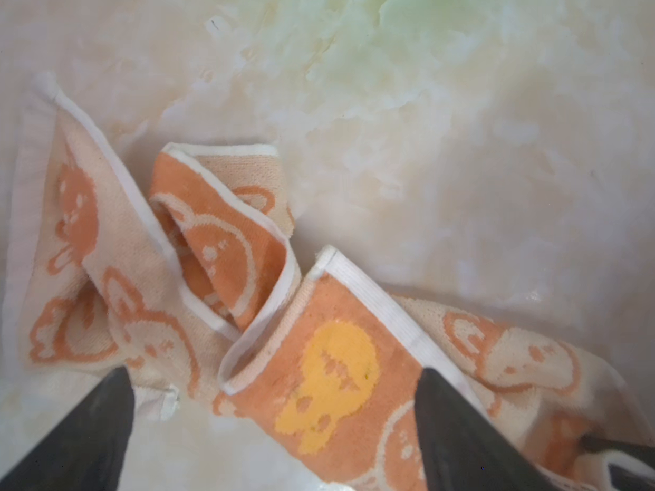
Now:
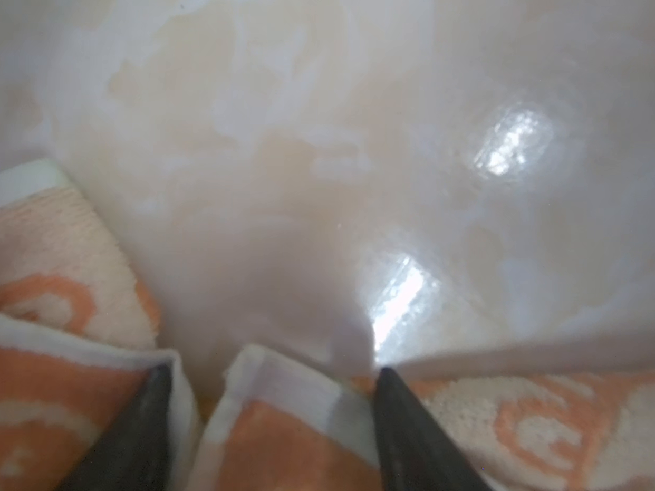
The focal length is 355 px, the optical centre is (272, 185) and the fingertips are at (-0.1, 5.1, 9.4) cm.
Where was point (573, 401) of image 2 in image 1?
[482, 319]
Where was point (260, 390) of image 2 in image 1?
[329, 268]
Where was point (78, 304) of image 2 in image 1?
[269, 202]
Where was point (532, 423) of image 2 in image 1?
[461, 321]
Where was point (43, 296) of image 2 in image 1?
[257, 194]
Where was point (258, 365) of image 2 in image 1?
[331, 255]
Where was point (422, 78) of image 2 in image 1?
[433, 169]
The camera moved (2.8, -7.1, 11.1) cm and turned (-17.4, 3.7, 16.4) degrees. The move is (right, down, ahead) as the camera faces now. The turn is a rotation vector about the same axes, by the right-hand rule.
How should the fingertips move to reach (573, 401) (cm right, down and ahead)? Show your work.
Same point in image 1: (482, 319)
Lens distortion: small
Corrected for the turn = (482, 319) rotated by (17.4, -3.7, -16.4) degrees = (457, 149)
Parallax in y = 149 - 401 = -252 px
Pixels from centre = 149 - 185 = -36 px
Depth = (focal length × move down - pixels from centre × move ahead) / parallax = (355 × (-7.1) - (-36) × 11.1) / (-252) = (-2520.5 - (-399.6)) / (-252) = -2120.9 / (-252) = 8.4 cm
Right of the camera ≈ 7.2 cm
Down from the camera ≈ 4.8 cm
Offset = (right, down, depth) - fingertips = (7.2, 4.8, 8.4) - (-0.1, 5.1, 9.4) = (7.3, -0.3, -1.0) cm
Between the fingers? no
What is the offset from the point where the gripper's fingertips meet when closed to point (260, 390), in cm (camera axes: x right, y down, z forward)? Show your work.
Same point in image 1: (329, 268)
Lens distortion: small
Corrected for the turn = (329, 268) rotated by (17.4, -3.7, -16.4) degrees = (310, 144)
Parallax in y = 144 - 390 = -246 px
Pixels from centre = 144 - 185 = -41 px
Depth = (focal length × move down - pixels from centre × move ahead) / parallax = (355 × (-7.1) - (-41) × 11.1) / (-246) = (-2520.5 - (-455.1)) / (-246) = -2065.4 / (-246) = 8.4 cm
Right of the camera ≈ -0.3 cm
Down from the camera ≈ 4.5 cm
Offset = (right, down, depth) - fingertips = (-0.3, 4.5, 8.4) - (-0.1, 5.1, 9.4) = (-0.2, -0.6, -1.0) cm
Between the fingers? yes
